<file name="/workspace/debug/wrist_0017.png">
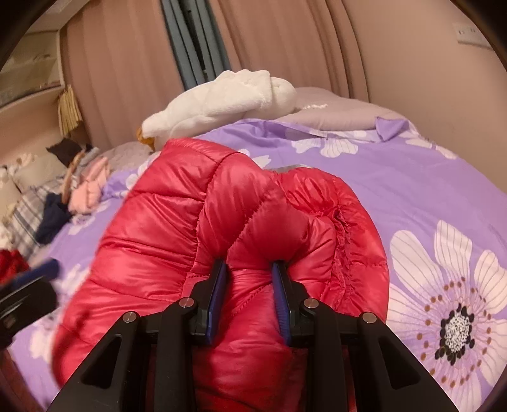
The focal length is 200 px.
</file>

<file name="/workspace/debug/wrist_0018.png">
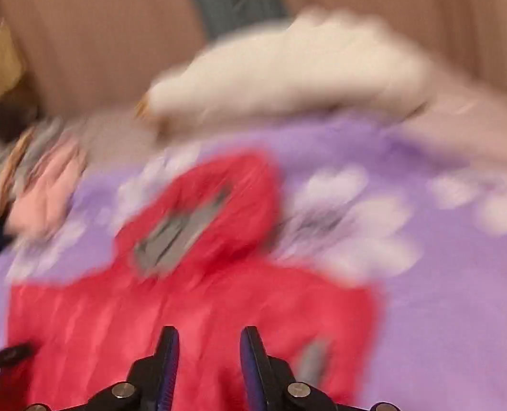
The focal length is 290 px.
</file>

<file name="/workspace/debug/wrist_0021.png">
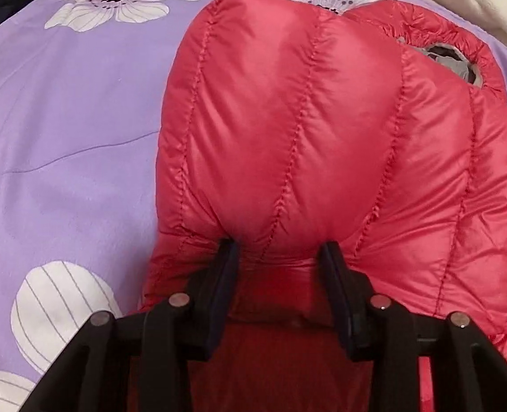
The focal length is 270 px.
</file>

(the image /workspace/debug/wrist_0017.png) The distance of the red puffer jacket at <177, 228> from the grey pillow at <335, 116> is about 54 centimetres.
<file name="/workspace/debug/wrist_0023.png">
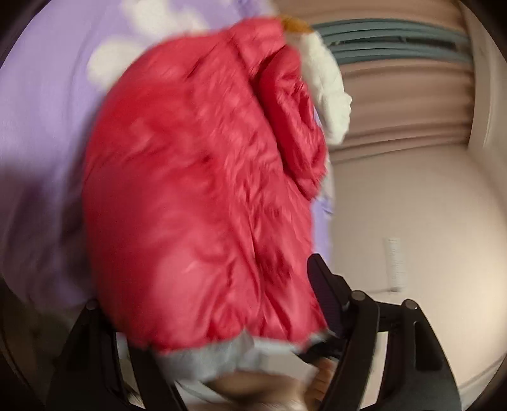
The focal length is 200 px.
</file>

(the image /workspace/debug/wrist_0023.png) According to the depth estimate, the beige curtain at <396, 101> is 109 centimetres from the camera.
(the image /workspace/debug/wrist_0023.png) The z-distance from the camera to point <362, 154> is 161 centimetres.
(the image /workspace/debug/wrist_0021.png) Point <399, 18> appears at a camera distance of 24 centimetres.
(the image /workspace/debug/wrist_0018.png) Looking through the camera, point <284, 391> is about 7 centimetres away.
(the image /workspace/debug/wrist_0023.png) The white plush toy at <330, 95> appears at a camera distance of 63 centimetres.
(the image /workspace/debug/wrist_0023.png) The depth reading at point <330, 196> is 92 centimetres.
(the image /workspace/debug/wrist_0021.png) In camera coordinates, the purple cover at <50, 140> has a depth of 13 centimetres.
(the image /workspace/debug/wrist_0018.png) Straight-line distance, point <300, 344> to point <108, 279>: 24 centimetres.
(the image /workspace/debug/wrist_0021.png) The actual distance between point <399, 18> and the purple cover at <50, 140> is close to 37 centimetres.
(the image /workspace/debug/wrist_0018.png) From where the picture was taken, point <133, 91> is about 126 centimetres away.
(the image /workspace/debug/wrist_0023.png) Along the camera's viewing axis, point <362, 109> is 126 centimetres out.
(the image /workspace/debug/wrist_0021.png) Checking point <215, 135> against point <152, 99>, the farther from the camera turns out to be point <152, 99>.
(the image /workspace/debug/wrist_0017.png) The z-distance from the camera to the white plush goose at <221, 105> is 52 centimetres.
